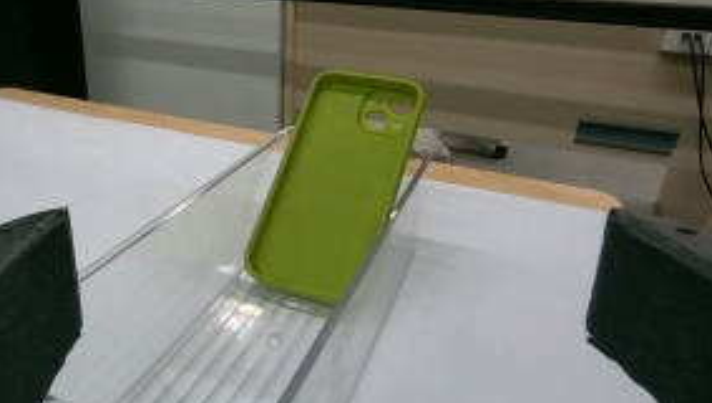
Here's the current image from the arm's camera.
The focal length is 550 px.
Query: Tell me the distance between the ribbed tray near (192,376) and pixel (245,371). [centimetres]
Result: I'd say 2.5 cm.
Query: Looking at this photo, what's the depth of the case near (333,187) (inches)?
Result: Roughly 13.3 in from the viewpoint.
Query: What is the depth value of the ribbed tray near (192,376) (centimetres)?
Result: 25.1 cm or so.
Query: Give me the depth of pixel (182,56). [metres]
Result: Somewhere near 1.666 m.
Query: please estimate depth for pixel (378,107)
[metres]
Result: About 0.360 m.
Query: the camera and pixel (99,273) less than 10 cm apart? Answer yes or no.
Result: no
